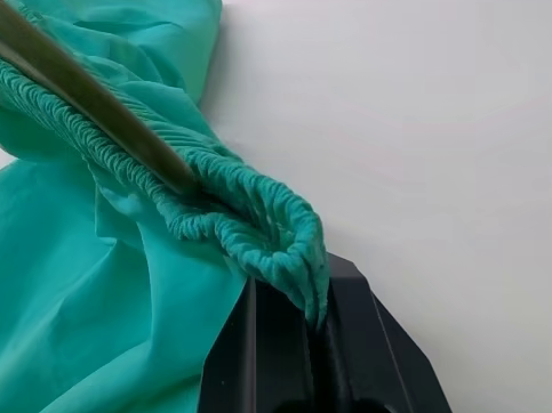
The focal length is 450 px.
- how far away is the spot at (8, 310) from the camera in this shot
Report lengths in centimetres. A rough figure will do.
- 17 cm
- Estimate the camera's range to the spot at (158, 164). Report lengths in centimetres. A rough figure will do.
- 8 cm
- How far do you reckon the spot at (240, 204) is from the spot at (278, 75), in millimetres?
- 215 mm
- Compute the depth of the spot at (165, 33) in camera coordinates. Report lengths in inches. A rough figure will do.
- 9 in
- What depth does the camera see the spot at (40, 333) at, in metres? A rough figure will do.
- 0.14 m
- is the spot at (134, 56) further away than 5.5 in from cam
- yep
